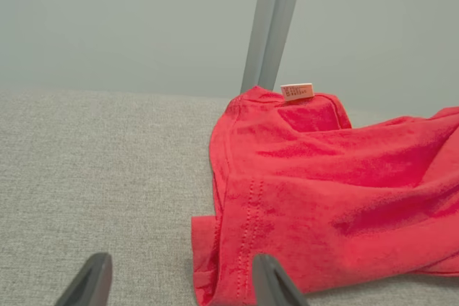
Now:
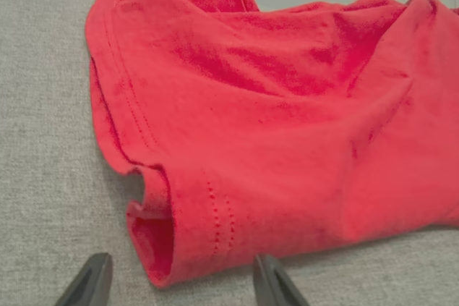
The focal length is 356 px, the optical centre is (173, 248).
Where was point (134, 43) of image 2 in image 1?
[256, 166]
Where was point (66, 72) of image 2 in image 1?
[205, 190]
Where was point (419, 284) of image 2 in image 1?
out of view
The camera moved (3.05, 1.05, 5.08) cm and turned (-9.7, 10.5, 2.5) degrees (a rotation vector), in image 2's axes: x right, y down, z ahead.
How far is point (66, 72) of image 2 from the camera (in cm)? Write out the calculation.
In image 1: (205, 190)
Lens distortion: small
Corrected for the turn = (205, 190) rotated by (9.7, -10.5, -2.5) degrees = (135, 126)
Disparity in x = 135 - 66 = 69 px
Pixels from centre = 135 - 173 = -38 px
Depth = (focal length · move right - pixels from centre · move ahead) / disparity = (356 · 3.05 - (-38) · 5.08) / 69 = (1085.8 - (-193.04)) / 69 = 1278.84 / 69 = 18.5 cm
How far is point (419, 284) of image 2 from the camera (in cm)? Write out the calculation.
In image 1: out of view, so can't triangulate
Depth by eye ≈ 14.1 cm
